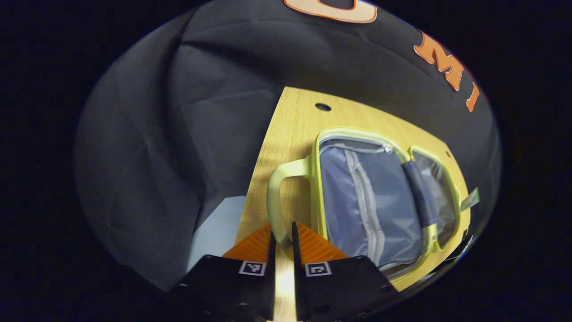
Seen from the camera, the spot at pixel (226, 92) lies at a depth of 433 mm.
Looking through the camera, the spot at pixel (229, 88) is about 429 mm away.
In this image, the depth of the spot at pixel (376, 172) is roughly 195 mm.
